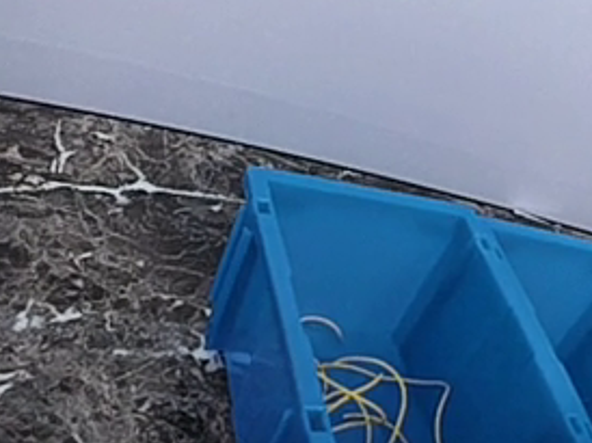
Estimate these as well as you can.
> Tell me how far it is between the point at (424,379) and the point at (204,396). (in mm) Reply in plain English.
Going straight from the point at (424,379) to the point at (204,396) covers 142 millimeters.
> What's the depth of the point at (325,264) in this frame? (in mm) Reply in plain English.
From the lens, the point at (325,264) is about 458 millimeters away.
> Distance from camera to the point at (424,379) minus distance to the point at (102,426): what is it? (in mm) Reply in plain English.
The extra depth of the point at (424,379) over the point at (102,426) is 78 millimeters.
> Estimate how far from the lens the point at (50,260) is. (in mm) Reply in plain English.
The point at (50,260) sits 467 millimeters from the camera.
